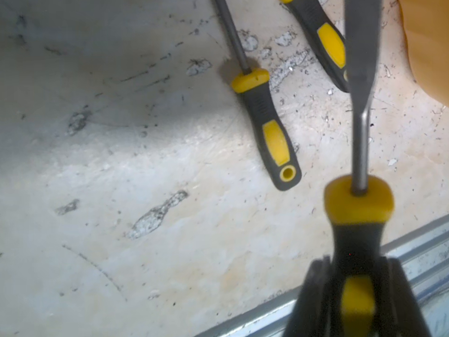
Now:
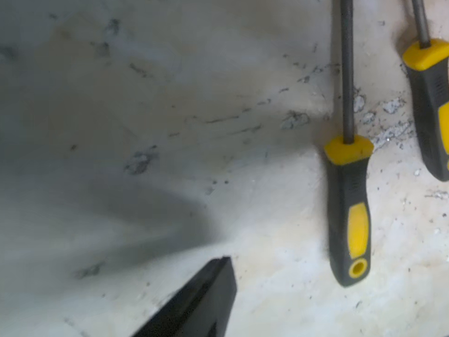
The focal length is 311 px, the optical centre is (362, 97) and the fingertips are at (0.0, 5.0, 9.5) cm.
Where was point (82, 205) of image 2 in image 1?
[46, 158]
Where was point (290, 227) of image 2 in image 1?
[226, 153]
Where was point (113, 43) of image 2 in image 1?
[25, 33]
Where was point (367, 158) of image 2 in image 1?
[265, 83]
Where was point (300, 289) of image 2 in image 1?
[254, 203]
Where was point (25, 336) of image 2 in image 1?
[37, 260]
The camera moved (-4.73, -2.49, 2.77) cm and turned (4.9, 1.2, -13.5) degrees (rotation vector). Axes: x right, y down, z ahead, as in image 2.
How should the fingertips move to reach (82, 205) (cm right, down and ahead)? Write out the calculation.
In image 1: (46, 158)
Lens distortion: small
Without the rotation = (46, 158) rotated by (-4.9, -1.2, 13.5) degrees = (20, 108)
Disparity in y = 108 - 205 = -97 px
Pixels from centre = 108 - 97 = 11 px
Depth = (focal length × move down - pixels from centre × move ahead) / disparity = (311 × (-2.49) - 11 × 2.77) / (-97) = (-774.39 - 30.47) / (-97) = -804.86 / (-97) = 8.3 cm
Right of the camera ≈ -7.5 cm
Down from the camera ≈ 2.7 cm
Offset = (right, down, depth) - fingertips = (-7.5, 2.7, 8.3) - (0.0, 5.0, 9.5) = (-7.5, -2.3, -1.2) cm
Is that point where the fingertips would close? no
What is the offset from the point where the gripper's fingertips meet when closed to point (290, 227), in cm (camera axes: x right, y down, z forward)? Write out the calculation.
In image 1: (226, 153)
Lens distortion: small
Without the rotation = (226, 153) rotated by (-4.9, -1.2, 13.5) degrees = (203, 146)
Disparity in x = 203 - 290 = -87 px
Pixels from centre = 203 - 362 = -159 px
Depth = (focal length × move right - pixels from centre × move ahead) / disparity = (311 × (-4.73) - (-159) × 2.77) / (-87) = (-1471.03 - (-440.43)) / (-87) = -1030.6 / (-87) = 11.8 cm
Right of the camera ≈ -2.7 cm
Down from the camera ≈ 4.6 cm
Offset = (right, down, depth) - fingertips = (-2.7, 4.6, 11.8) - (0.0, 5.0, 9.5) = (-2.7, -0.4, 2.3) cm
Is that point where the fingertips would close? no
